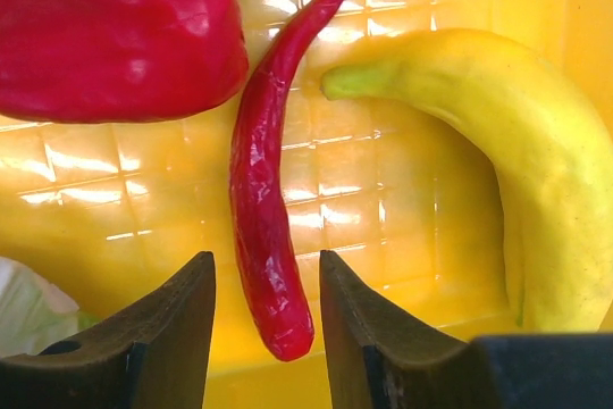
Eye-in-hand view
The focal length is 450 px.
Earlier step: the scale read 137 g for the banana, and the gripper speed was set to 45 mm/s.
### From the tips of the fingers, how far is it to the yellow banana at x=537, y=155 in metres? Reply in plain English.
0.092 m.

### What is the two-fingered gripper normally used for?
It is used for grasping and moving objects.

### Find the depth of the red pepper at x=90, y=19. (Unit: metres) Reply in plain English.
Somewhere near 0.113 m.

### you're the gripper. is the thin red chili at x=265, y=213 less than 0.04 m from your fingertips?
yep

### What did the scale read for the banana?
137 g

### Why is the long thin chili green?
It isn't green; it's red.

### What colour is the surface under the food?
The surface is yellow.

